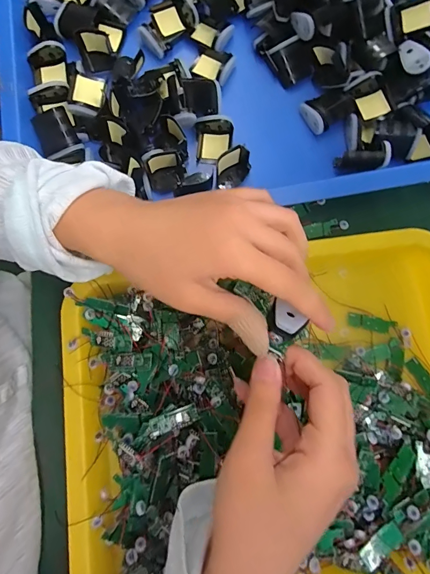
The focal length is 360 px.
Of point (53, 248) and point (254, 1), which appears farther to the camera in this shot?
point (254, 1)

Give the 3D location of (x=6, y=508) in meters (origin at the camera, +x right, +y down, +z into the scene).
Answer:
(-0.138, 0.138, 0.268)

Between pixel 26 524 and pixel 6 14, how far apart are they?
0.411 metres

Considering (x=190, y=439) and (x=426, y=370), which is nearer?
(x=190, y=439)

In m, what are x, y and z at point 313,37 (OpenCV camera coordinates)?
(0.092, -0.234, 0.292)

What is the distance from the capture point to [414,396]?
0.329 meters

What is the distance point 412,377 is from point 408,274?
0.285 feet

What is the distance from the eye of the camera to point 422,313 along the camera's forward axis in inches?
12.92

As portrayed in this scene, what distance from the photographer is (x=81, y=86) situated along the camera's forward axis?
0.958ft

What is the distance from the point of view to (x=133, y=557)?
0.299 m

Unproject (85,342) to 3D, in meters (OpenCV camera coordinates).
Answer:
(-0.103, 0.038, 0.296)

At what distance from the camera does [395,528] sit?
0.305 m

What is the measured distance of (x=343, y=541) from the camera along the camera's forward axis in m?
0.308

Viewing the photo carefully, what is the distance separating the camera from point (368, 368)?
327mm

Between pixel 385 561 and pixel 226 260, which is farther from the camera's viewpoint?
pixel 385 561

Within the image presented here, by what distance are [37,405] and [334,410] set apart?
0.791ft

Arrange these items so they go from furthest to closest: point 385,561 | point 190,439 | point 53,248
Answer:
point 385,561 > point 190,439 > point 53,248

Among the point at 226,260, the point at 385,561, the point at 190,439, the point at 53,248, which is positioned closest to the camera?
the point at 226,260

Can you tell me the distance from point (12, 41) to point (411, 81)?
0.372 metres

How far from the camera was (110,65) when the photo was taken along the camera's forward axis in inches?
12.26

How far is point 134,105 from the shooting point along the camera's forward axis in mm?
316

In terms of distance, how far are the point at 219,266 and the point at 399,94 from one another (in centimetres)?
27.4
